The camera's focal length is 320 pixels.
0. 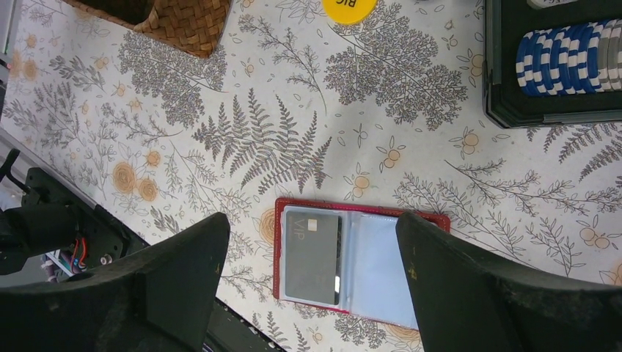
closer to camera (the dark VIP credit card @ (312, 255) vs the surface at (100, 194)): The dark VIP credit card @ (312, 255)
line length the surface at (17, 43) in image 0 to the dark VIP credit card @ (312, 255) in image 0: 50.4 centimetres
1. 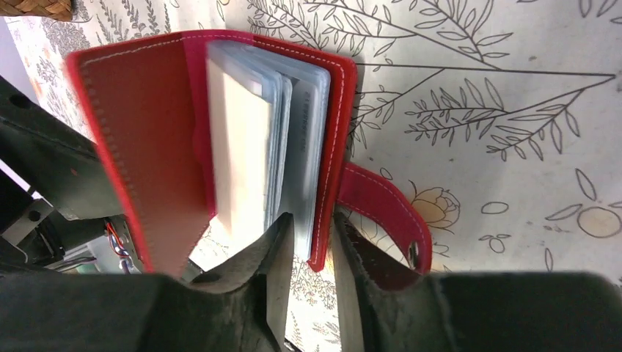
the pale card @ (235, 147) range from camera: 14.5 centimetres
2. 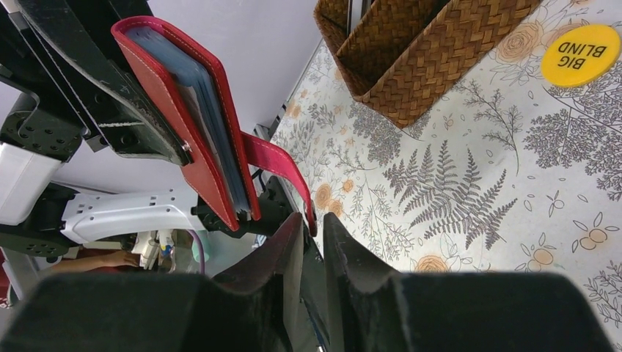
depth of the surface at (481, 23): 29.0 centimetres
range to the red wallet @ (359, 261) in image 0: 28.1 centimetres
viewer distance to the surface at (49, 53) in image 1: 37.2 centimetres
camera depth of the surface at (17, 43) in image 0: 43.6 centimetres
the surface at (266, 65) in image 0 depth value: 30.5 centimetres
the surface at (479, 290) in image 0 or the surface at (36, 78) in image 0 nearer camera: The surface at (479, 290) in image 0
